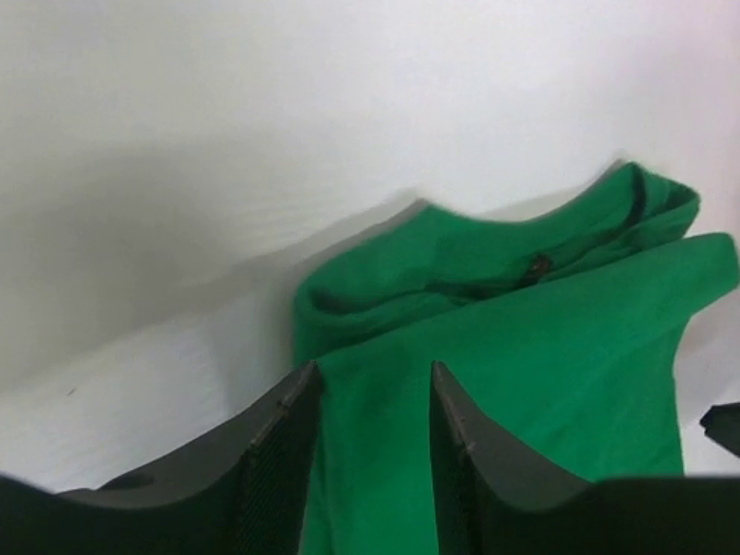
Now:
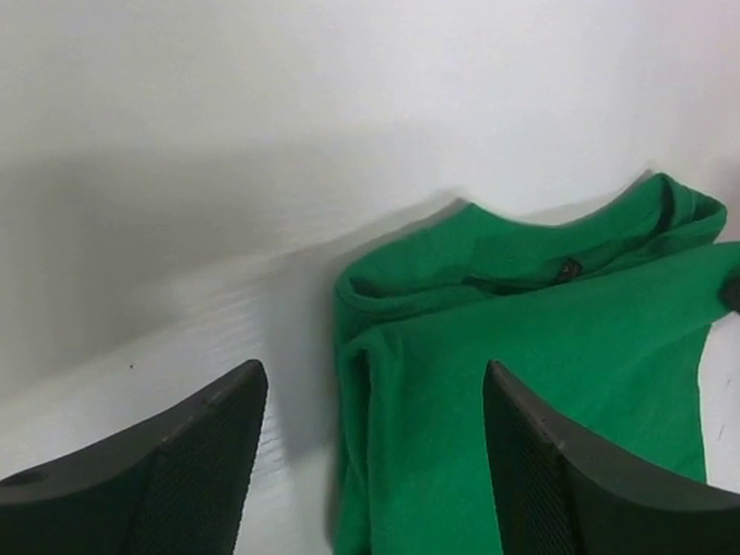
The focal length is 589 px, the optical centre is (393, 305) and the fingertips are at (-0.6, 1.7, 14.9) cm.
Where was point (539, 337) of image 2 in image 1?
[505, 342]
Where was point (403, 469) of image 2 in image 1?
[369, 483]
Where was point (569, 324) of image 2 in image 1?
[536, 326]
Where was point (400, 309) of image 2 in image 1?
[362, 324]
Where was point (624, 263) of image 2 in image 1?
[595, 258]
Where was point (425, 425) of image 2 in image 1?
[391, 438]
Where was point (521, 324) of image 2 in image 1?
[485, 329]
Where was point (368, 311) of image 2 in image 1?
[329, 327]
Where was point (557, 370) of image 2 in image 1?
[528, 376]
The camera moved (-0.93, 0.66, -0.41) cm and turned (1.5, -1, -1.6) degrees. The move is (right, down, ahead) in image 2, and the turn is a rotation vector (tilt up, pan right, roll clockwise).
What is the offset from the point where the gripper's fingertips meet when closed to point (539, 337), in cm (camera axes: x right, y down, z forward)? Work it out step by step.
In image 1: (505, 342)
Lens distortion: small
Without the rotation = (505, 342) rotated by (-1.5, 1, 1.6) degrees = (515, 361)
Parallax in x = 515 - 539 = -24 px
Pixels from centre = 515 - 393 = 122 px
Depth = (focal length * move right - pixels from centre * move ahead) / parallax = (589 * (-0.93) - 122 * (-0.41)) / (-24) = (-547.77 - (-50.02)) / (-24) = -497.75 / (-24) = 20.7 cm
Right of the camera = (x - centre x) * depth / focal length = (539 - 393) * 20.7 / 589 = 5.1 cm
Down from the camera = (y - centre y) * depth / focal length = (337 - 305) * 20.7 / 589 = 1.1 cm
From the fingertips = (right, down, depth) - fingertips = (5.1, 1.1, 20.7) - (-0.6, 1.7, 14.9) = (5.7, -0.6, 5.8) cm
Between the fingers? no
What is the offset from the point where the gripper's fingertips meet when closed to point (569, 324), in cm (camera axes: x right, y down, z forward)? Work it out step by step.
In image 1: (536, 326)
Lens distortion: small
Without the rotation = (536, 326) rotated by (-1.5, 1, 1.6) degrees = (546, 346)
Parallax in x = 546 - 569 = -23 px
Pixels from centre = 546 - 393 = 153 px
Depth = (focal length * move right - pixels from centre * move ahead) / parallax = (589 * (-0.93) - 153 * (-0.41)) / (-23) = (-547.77 - (-62.73)) / (-23) = -485.04 / (-23) = 21.1 cm
Right of the camera = (x - centre x) * depth / focal length = (569 - 393) * 21.1 / 589 = 6.3 cm
Down from the camera = (y - centre y) * depth / focal length = (324 - 305) * 21.1 / 589 = 0.7 cm
From the fingertips = (right, down, depth) - fingertips = (6.3, 0.7, 21.1) - (-0.6, 1.7, 14.9) = (6.9, -1.0, 6.2) cm
Between the fingers? no
